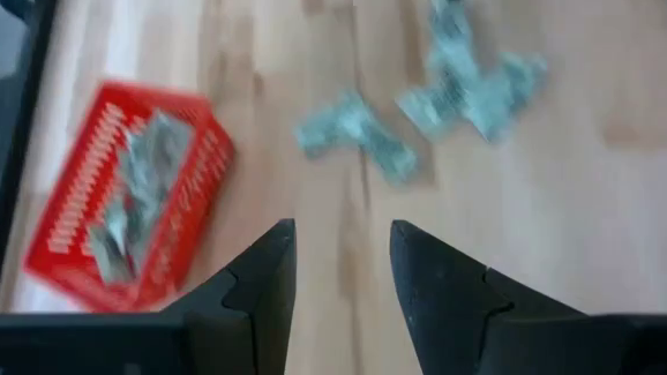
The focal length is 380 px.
Do I correct left or right to get aligned with the red basket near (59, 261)?
A: right
B: left
B: left
Forward gap along the tool axis between gripper tips and the red basket?
A: 5.5 inches
B: 3.1 inches
C: 9.9 inches
A: 5.5 inches
